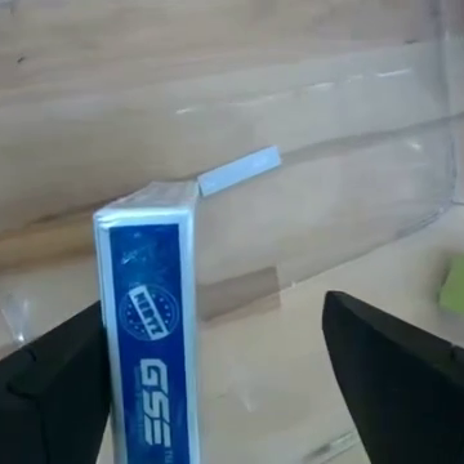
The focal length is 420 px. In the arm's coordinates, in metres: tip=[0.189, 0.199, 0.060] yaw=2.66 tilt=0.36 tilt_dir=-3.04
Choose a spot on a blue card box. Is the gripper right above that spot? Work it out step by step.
Blue card box: at (150, 321)
Spot straight below the gripper: (162, 256)
Error right in the picture ≈ -0.025 m
Error up in the picture ≈ 0.007 m, after correcting for the viewing angle (in raw pixels, the point is below the landing spot)
Picture right, in the arm's axes = (cos(yaw), sin(yaw)) = (cos(2.66), sin(2.66)) = (-0.886, 0.463)
Picture up, in the arm's axes = (-sin(yaw), cos(yaw)) = (-0.463, -0.886)
Move = error right * picture right + error up * picture up = -0.025 * (-0.886, 0.463) + 0.007 * (-0.463, -0.886) = (0.019, -0.018) m
Goal = tip + move = (0.189, 0.199) + (0.019, -0.018) = (0.208, 0.181) m
Distance to move = sqrt(0.019^2 + (-0.018)^2) = 0.026 m
Lined up (within 0.02 m)? 0.026 >= 0.02, so no
